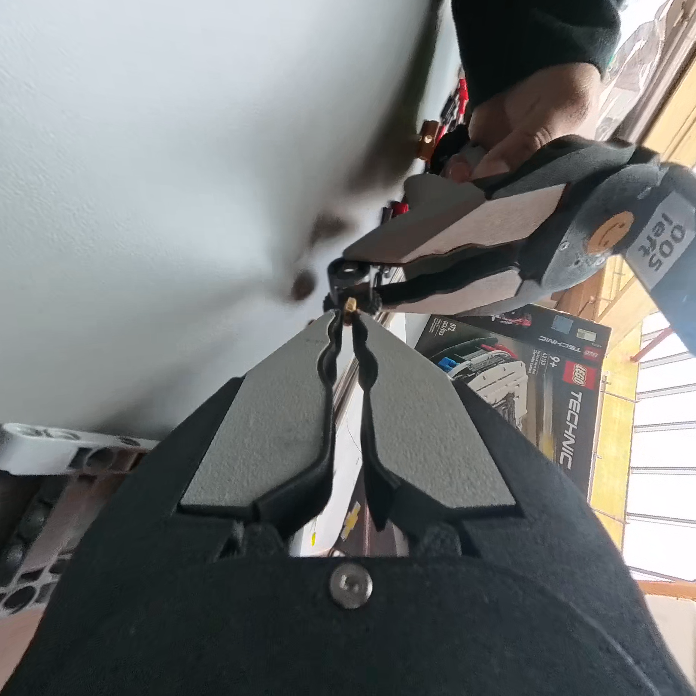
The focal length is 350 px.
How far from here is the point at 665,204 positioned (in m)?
0.17

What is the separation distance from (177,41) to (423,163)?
0.23 m

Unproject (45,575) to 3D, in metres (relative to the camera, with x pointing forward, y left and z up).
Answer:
(0.082, 0.071, -0.053)

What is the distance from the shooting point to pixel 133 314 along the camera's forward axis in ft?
0.29

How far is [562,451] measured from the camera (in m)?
0.44

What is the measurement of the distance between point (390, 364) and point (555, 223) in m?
0.13

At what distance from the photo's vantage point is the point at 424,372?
0.10 meters

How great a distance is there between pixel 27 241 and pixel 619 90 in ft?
2.29

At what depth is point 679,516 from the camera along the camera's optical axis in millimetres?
4721

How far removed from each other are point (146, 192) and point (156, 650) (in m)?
0.09

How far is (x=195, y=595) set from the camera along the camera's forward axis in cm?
4.9

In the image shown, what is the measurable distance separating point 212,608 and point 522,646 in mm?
41

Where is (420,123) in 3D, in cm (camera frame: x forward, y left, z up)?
(22.8, -4.9, 14.9)

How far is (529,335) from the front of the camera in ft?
1.78

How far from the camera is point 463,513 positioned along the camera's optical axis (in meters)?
0.06

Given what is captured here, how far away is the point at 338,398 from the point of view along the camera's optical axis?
0.854ft

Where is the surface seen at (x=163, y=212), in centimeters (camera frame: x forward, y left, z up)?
(8.7, 4.6, 3.4)

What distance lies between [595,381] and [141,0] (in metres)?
0.59
